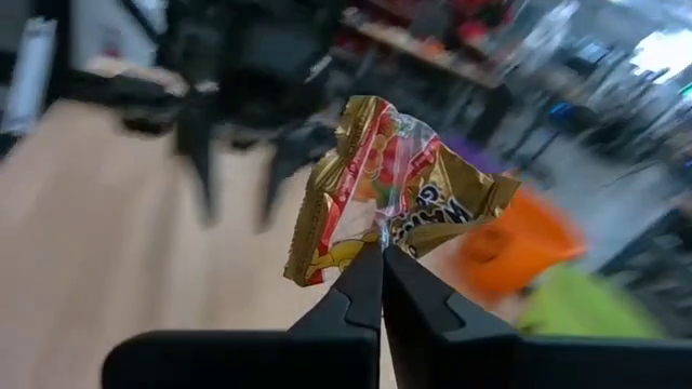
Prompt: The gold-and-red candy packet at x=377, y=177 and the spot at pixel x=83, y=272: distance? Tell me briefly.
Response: Roughly 34 cm in a straight line.

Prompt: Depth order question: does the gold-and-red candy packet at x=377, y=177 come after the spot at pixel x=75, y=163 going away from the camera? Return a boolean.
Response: false

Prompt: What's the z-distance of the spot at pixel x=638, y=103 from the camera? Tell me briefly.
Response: Close to 371 cm.

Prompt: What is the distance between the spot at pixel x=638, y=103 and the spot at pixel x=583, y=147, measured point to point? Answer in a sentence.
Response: They're about 66 cm apart.

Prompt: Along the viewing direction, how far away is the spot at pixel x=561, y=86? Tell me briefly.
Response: 381 cm from the camera.

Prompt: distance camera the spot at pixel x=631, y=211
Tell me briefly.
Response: Somewhere near 374 cm.

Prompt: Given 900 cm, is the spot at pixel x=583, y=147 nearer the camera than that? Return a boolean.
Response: true

